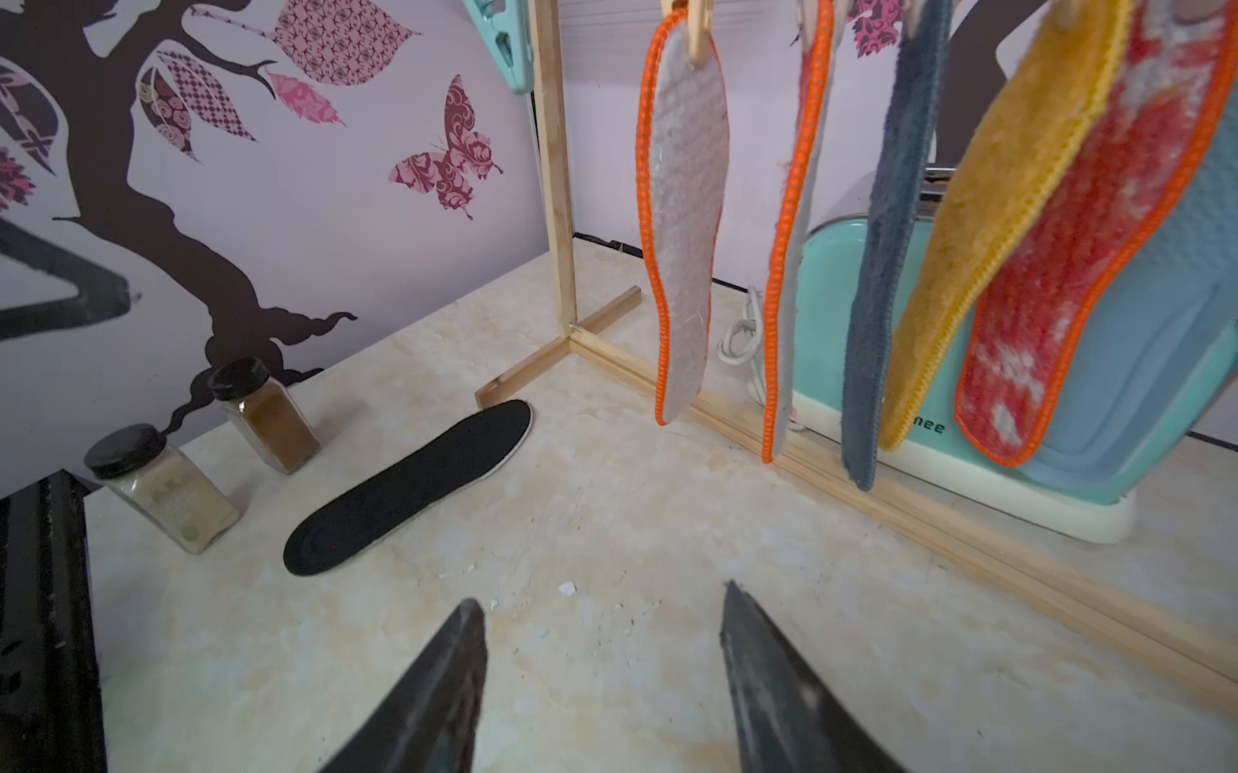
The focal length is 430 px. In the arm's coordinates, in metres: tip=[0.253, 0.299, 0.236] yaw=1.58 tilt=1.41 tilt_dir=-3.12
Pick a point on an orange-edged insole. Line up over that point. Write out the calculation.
Orange-edged insole: pixel (682, 234)
Going straight down, the gripper lands: below the picture
Gap right in the picture ≈ 0.036 m
Gap up in the picture ≈ 0.150 m
Picture right, in the arm's axes = (cos(yaw), sin(yaw)) = (cos(1.58), sin(1.58)) = (-0.009, 1.000)
Picture up, in the arm's axes = (-sin(yaw), cos(yaw)) = (-1.000, -0.009)
Move = gap right × picture right + gap up × picture up = 0.036 × (-0.009, 1.000) + 0.150 × (-1.000, -0.009) = (-0.150, 0.035) m
New position = tip + move = (0.253, 0.299) + (-0.150, 0.035) = (0.103, 0.334) m
Length of the move = √((-0.150)² + 0.035²) = 0.154 m
Lined up to begin with (within 0.02 m)? 0.154 ≥ 0.02, so no
